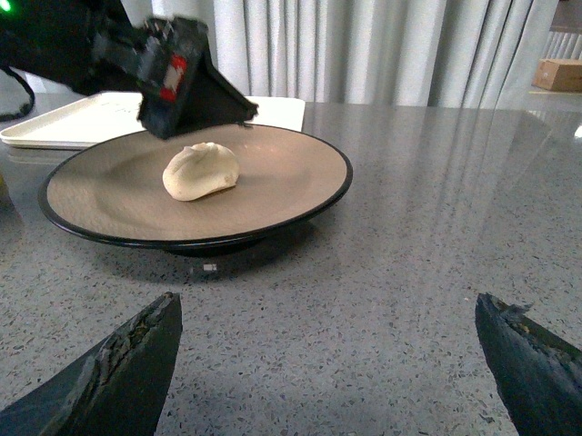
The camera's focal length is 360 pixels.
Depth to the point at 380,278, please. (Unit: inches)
9.5 inches
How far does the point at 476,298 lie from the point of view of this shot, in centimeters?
22.7 centimeters
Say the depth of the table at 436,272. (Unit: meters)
0.248 meters
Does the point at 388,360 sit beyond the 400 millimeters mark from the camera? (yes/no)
no
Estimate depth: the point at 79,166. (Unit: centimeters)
27.8 centimeters
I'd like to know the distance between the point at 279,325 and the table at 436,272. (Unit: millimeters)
118 millimeters
